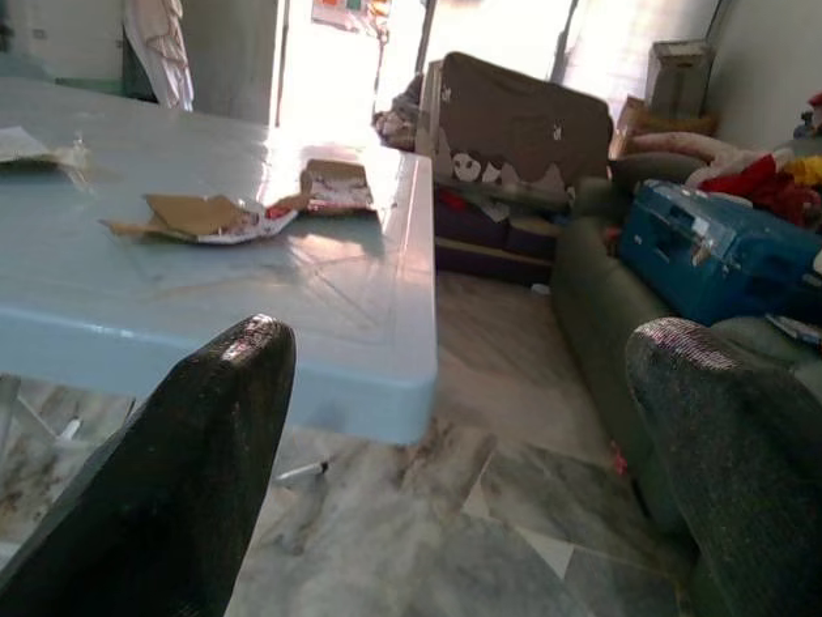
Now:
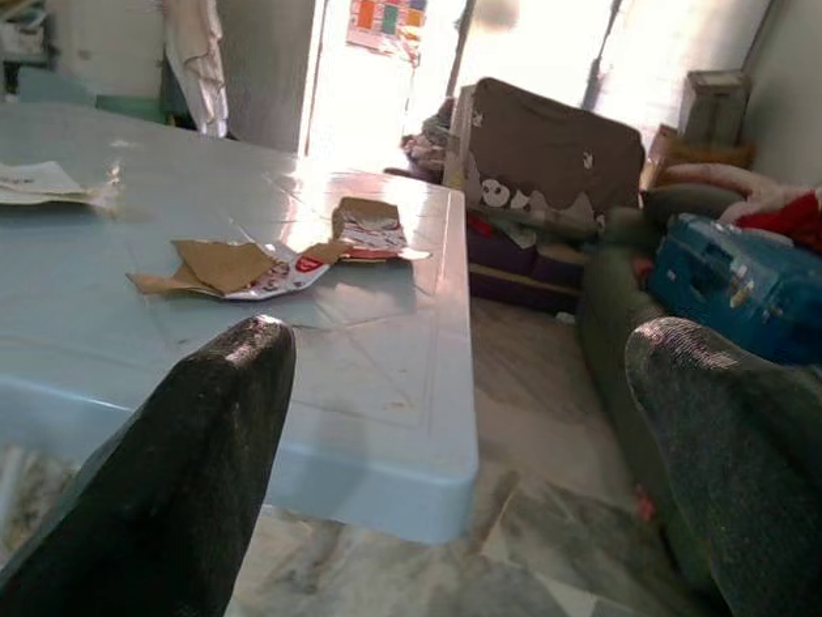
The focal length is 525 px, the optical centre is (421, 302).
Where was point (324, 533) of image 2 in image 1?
[310, 499]
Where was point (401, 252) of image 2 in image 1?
[368, 205]
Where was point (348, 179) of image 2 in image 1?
[316, 147]
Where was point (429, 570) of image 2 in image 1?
[412, 528]
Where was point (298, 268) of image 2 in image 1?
[267, 216]
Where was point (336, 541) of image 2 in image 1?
[322, 506]
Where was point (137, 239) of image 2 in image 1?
[108, 195]
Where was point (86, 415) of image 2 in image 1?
[69, 335]
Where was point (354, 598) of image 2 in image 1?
[341, 557]
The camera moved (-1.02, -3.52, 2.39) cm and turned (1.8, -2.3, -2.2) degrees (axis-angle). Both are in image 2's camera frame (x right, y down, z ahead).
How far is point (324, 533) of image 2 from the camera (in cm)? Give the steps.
Same point in image 1: (310, 499)
Lens distortion: small
With the camera's turn undone = (310, 499) rotated by (-1.8, 2.3, 2.2) degrees = (323, 512)
Shift in y = 512 − 533 = -21 px
Pixels from centre = 512 − 302 = 210 px
Depth = (focal length × move down − pixels from centre × move ahead) ÷ shift = (525 × (-3.52) − 210 × 2.39) ÷ (-21) = (-1848 − 501.9) ÷ (-21) = -2349.9 ÷ (-21) = 111.9 cm
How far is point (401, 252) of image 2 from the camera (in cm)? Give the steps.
Same point in image 1: (368, 205)
Lens distortion: small
With the camera's turn undone = (368, 205) rotated by (-1.8, 2.3, 2.2) degrees = (393, 221)
Shift in y = 221 − 252 = -31 px
Pixels from centre = 221 − 302 = -81 px
Depth = (focal length × move down − pixels from centre × move ahead) ÷ shift = (525 × (-3.52) − (-81) × 2.39) ÷ (-31) = (-1848 − (-193.59)) ÷ (-31) = -1654.41 ÷ (-31) = 53.4 cm
